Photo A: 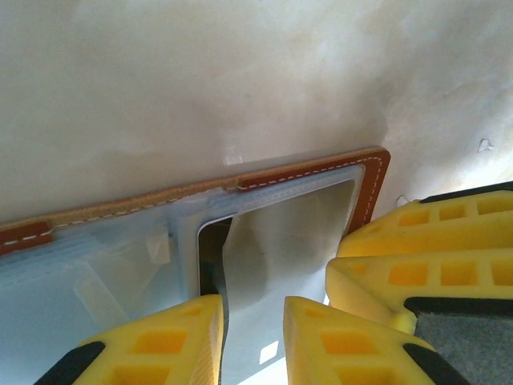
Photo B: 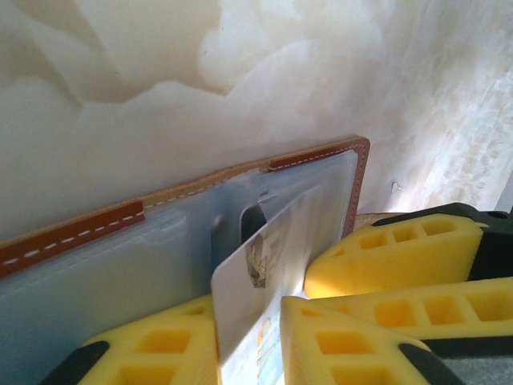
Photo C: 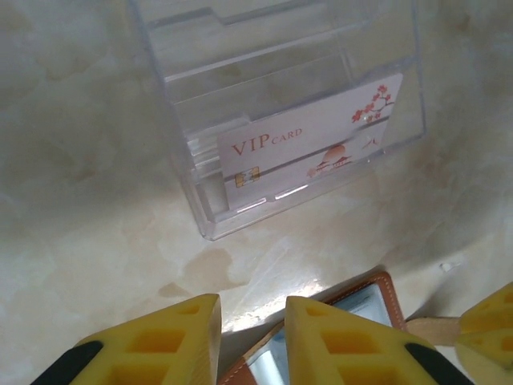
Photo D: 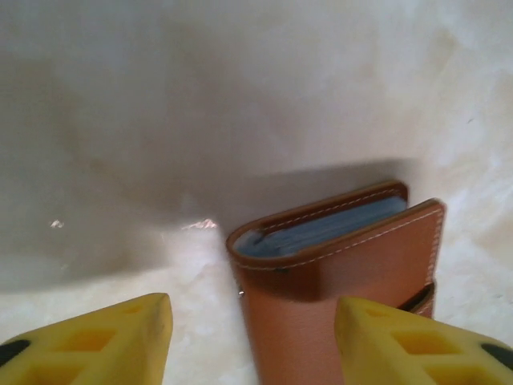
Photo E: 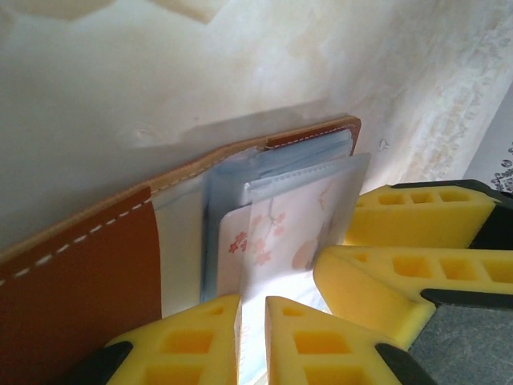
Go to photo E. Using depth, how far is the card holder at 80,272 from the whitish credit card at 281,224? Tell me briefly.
It's about 5.3 centimeters.

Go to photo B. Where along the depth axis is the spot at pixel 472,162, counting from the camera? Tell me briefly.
That's 28.3 centimeters.

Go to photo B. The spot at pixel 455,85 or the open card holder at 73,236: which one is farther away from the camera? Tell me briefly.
The farther one is the spot at pixel 455,85.

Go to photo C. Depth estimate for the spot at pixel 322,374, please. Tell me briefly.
Looks like 5.4 centimeters.

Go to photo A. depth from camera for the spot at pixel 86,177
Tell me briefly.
Its depth is about 6.6 centimeters.

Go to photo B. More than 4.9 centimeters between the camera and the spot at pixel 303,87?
Yes.

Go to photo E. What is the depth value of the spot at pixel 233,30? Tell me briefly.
7.0 centimeters or so.

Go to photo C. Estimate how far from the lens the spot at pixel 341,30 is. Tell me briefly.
Maybe 17.2 centimeters.

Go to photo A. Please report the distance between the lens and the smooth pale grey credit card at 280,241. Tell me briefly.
9.5 centimeters from the camera.

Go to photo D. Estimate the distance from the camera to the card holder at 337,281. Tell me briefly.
Approximately 10.0 centimeters.

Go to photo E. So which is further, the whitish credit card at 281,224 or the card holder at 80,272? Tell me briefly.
The whitish credit card is further away.

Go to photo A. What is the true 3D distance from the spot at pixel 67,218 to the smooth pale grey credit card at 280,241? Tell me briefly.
Best guess: 5.6 centimeters.

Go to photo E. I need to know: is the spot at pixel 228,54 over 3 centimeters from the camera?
Yes.

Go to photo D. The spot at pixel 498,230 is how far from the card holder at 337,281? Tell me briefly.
Approximately 10.5 centimeters.

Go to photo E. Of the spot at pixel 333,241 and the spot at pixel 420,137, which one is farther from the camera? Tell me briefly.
My answer is the spot at pixel 420,137.

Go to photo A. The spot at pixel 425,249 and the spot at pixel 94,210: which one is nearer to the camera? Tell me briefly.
I'd say the spot at pixel 94,210.

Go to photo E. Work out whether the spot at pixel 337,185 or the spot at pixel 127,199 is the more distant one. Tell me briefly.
The spot at pixel 337,185, I'd say.

